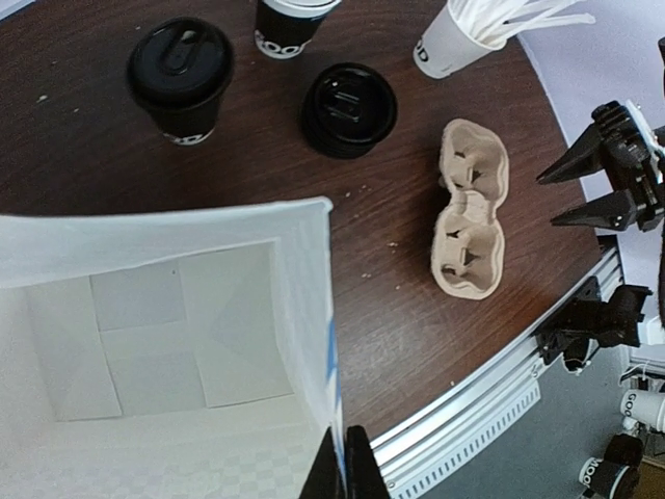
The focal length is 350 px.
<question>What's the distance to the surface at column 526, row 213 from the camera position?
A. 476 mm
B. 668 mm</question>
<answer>A.</answer>
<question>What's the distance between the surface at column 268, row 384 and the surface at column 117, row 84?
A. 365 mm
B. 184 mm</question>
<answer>A.</answer>
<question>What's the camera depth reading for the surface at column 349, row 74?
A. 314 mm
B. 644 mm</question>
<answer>A.</answer>
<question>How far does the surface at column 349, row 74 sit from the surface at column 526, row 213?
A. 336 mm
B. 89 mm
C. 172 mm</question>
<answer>A.</answer>
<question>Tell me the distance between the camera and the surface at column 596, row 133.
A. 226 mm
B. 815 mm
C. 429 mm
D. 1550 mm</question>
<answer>A.</answer>
